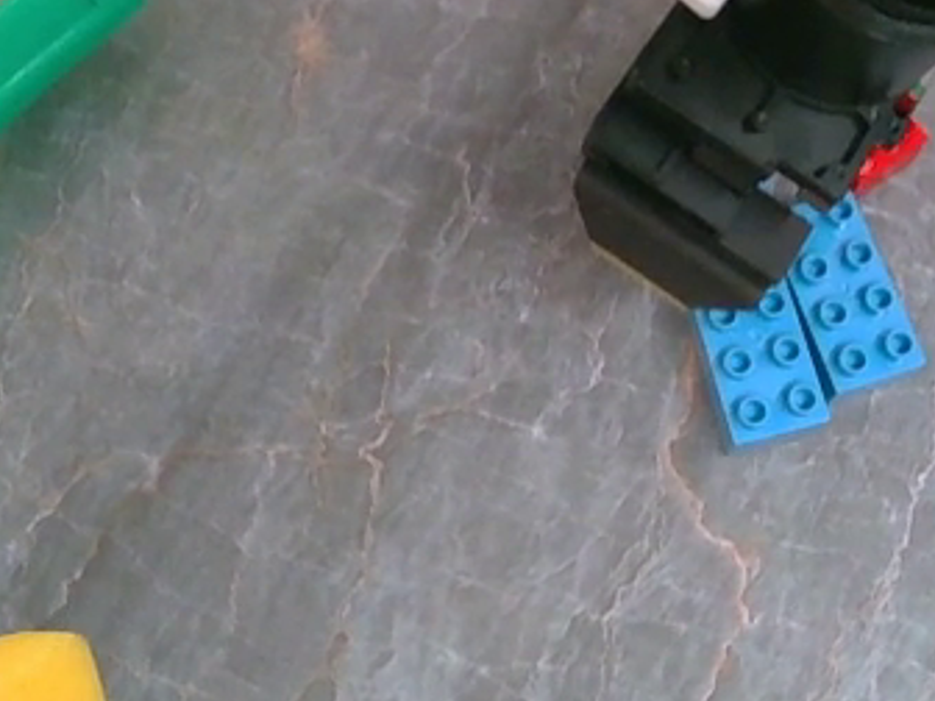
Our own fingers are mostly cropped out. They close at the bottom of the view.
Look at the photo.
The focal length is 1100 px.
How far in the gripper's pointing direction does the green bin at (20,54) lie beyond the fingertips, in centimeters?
The green bin at (20,54): 26.9 cm.
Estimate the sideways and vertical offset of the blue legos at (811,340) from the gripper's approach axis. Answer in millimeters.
Move the gripper 53 mm right and 97 mm down.
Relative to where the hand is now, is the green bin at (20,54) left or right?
Looks like left.
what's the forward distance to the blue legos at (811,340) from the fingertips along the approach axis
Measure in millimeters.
About 238 mm along the axis.
